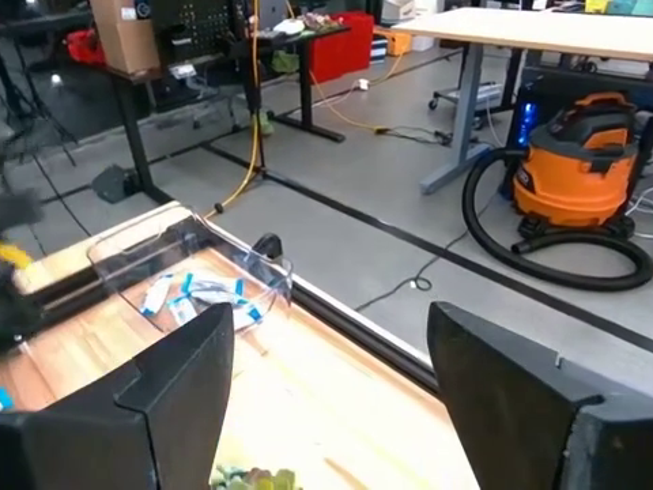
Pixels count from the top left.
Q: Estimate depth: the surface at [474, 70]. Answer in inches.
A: 101.6 inches
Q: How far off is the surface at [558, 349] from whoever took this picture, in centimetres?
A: 169.6 centimetres
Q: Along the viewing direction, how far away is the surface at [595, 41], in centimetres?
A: 189.7 centimetres
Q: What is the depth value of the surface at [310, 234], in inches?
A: 92.9 inches
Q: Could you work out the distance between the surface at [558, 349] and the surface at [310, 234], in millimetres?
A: 1237 millimetres
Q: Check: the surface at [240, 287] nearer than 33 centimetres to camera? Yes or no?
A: no
